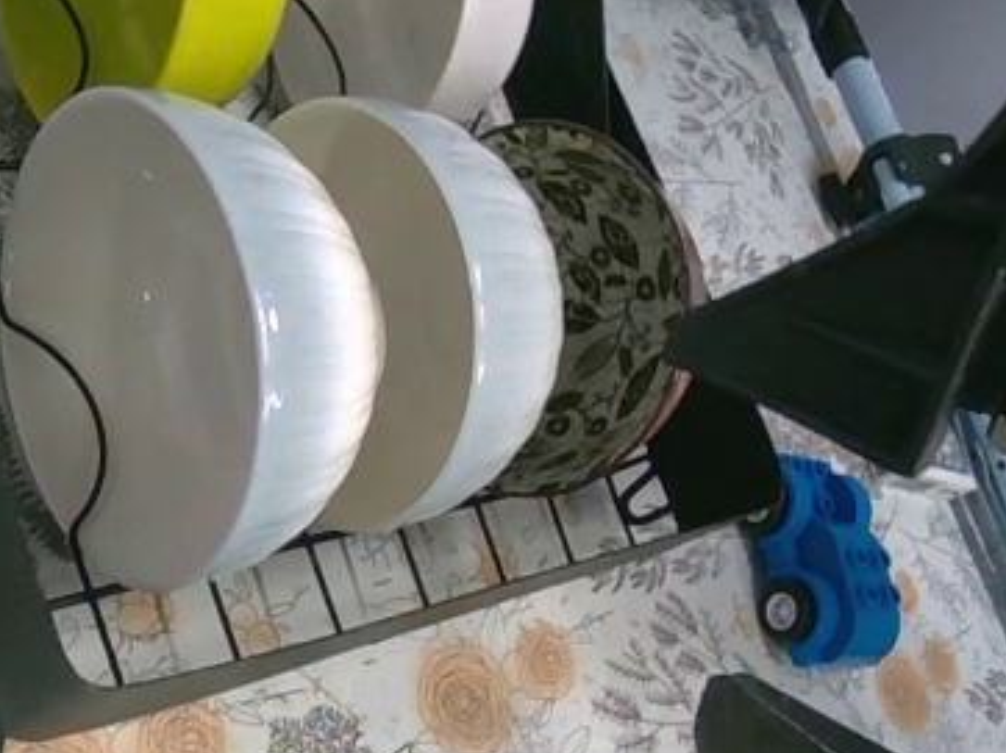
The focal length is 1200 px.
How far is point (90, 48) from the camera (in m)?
0.34
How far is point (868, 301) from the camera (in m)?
0.29
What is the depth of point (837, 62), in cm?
66.1
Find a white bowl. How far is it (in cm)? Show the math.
Pixel: (184, 273)
Endpoints: (193, 101), (193, 582)
Size in the image = 582 - 101 = 481 px
True size ≈ 10.6 cm
Depth = focal length * true size / size in the image = 1200 * 10.6 / 481 = 26.4 cm
